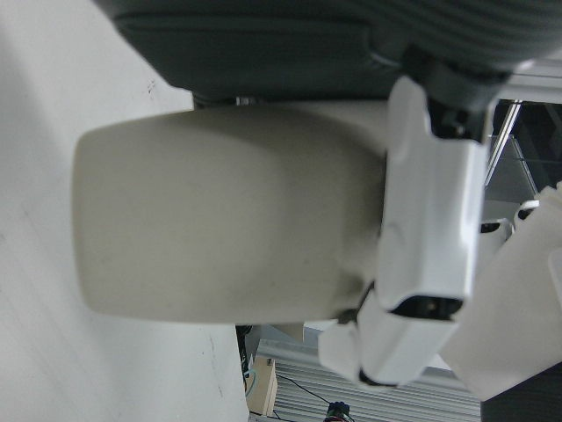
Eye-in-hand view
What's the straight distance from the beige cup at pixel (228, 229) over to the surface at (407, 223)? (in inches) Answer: ~1.6 inches
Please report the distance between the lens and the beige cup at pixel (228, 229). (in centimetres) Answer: ~9.7 centimetres
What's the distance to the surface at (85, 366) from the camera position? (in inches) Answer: ~15.2 inches
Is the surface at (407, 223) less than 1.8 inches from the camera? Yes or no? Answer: No
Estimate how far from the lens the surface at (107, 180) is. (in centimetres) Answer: ~10.2 centimetres
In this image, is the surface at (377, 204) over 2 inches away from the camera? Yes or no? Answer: Yes
